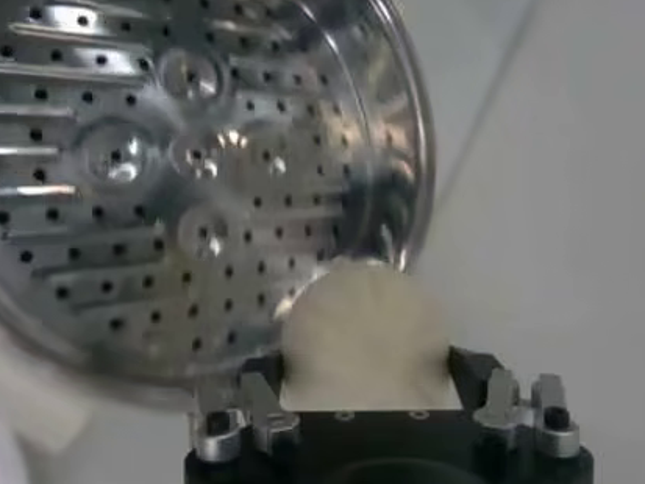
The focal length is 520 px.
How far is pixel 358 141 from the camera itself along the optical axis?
0.401m

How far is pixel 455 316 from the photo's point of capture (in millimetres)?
541

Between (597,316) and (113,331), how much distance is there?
1.233ft

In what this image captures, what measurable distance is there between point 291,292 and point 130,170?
13.7 centimetres

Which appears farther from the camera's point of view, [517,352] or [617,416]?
[517,352]

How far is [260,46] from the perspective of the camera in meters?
0.376

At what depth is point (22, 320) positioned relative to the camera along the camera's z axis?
29.3 cm

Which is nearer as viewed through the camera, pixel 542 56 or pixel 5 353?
pixel 5 353

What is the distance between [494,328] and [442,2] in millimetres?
431

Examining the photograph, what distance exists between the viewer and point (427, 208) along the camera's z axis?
0.358m

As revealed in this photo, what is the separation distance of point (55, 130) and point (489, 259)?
423 millimetres

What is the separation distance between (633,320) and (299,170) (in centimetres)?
29.1

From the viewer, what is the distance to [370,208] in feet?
1.291

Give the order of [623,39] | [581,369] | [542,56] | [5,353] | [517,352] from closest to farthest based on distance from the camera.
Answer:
[5,353]
[581,369]
[517,352]
[623,39]
[542,56]

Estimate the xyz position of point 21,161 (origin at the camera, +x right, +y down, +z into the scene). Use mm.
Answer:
(-172, -46, 300)

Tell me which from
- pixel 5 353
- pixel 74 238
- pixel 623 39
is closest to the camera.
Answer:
pixel 5 353

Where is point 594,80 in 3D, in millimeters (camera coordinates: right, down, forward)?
(315, -187, 579)

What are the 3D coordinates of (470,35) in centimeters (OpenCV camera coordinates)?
(20.2, -28.0, 68.9)

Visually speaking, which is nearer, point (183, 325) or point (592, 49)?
point (183, 325)

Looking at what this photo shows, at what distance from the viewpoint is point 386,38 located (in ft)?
1.170

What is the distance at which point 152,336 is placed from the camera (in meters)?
0.335

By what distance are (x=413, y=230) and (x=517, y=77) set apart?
450mm

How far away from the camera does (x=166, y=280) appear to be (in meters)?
0.341
